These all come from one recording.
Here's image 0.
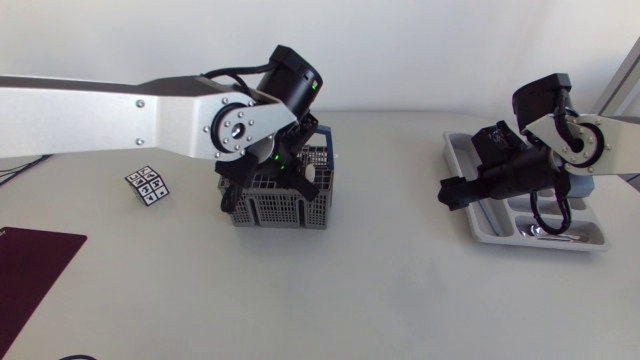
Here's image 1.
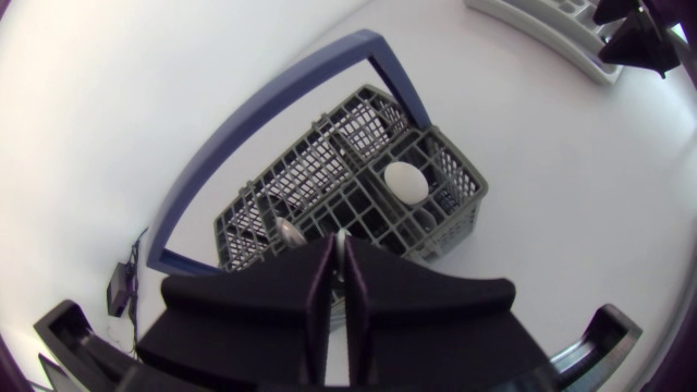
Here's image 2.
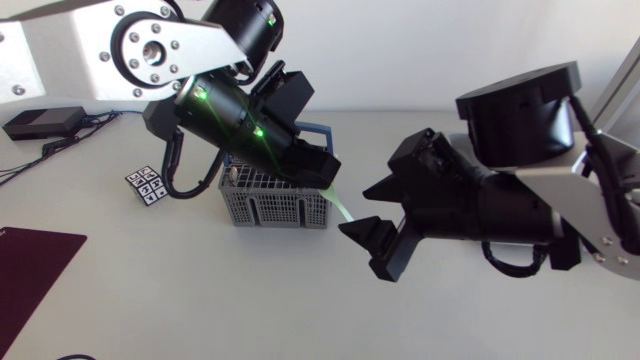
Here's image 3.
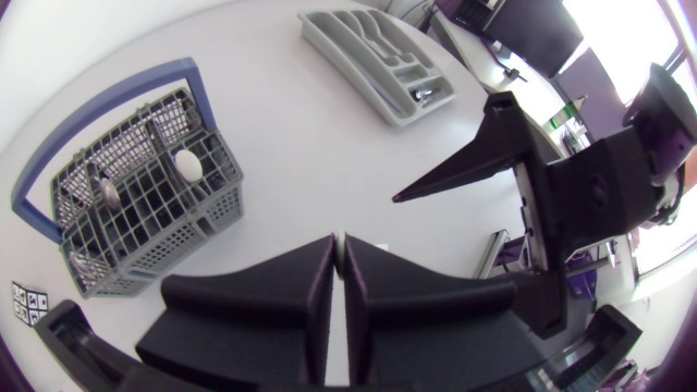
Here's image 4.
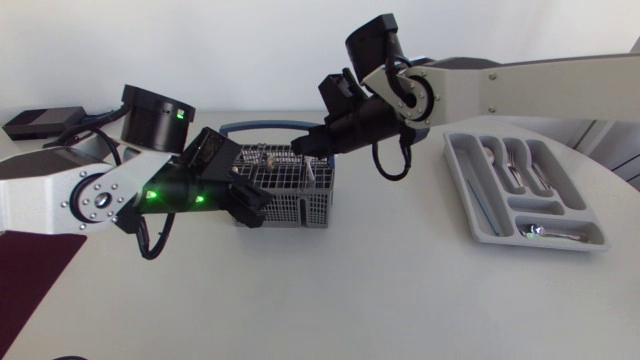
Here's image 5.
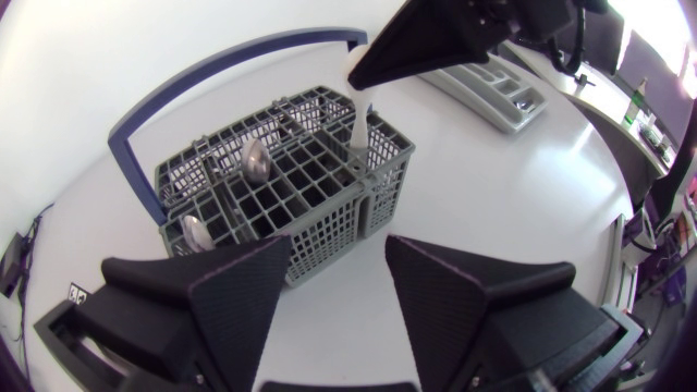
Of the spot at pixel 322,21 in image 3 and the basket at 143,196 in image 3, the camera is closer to the basket at 143,196 in image 3.
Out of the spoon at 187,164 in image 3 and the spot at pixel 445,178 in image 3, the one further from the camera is the spoon at 187,164 in image 3.
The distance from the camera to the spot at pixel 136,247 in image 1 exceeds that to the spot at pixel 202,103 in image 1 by 8 cm.
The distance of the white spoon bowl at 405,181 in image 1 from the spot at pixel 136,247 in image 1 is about 87 cm.
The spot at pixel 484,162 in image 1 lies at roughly 25 cm from the camera.
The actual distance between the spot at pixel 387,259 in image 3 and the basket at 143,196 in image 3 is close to 22 cm.
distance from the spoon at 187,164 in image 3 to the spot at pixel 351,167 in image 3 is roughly 27 cm
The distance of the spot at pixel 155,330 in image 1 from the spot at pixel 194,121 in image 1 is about 62 cm.
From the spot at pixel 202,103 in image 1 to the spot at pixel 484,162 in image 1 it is 59 cm.
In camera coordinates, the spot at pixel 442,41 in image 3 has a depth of 103 cm.
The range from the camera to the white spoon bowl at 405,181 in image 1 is 14 cm.
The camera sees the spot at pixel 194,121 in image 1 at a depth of 53 cm.
